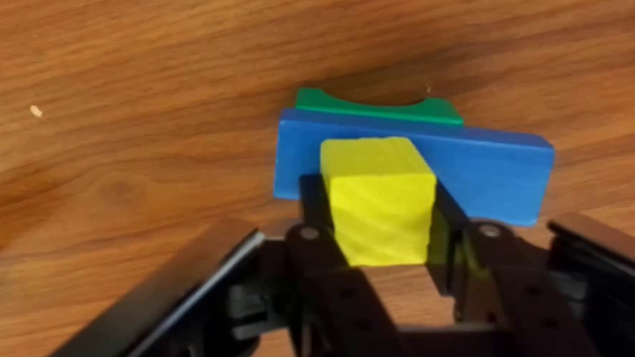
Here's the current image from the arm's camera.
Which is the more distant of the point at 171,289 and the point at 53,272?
The point at 53,272
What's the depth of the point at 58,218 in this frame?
About 23.8cm
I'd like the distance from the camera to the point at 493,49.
About 19.7cm
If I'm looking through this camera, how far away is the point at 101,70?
About 20.8cm
